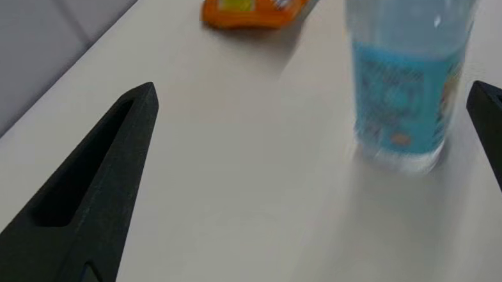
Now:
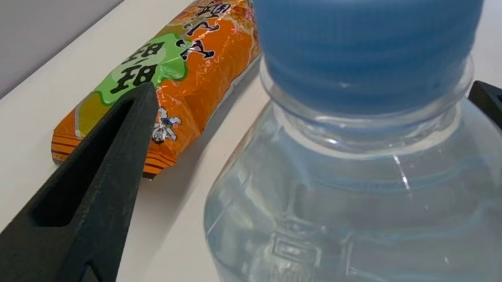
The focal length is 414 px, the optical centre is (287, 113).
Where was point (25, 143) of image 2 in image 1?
[178, 15]
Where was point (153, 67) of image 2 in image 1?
out of view
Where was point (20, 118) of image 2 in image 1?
out of view
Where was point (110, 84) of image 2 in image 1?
out of view
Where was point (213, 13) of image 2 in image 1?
out of view
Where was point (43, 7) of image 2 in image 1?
out of view
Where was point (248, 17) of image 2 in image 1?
out of view
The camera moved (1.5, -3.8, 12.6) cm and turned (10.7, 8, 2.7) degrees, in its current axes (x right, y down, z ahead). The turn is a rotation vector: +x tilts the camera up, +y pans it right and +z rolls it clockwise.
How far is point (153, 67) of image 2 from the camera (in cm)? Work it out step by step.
Match in image 1: out of view, so can't triangulate
Estimated depth ≈ 26.5 cm
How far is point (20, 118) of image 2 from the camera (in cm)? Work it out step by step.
Match in image 1: out of view, so can't triangulate
Estimated depth ≈ 32.8 cm
